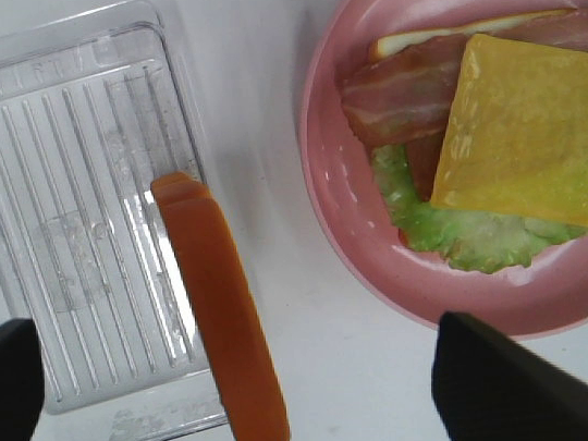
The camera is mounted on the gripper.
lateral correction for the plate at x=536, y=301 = right
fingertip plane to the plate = 0.149 m
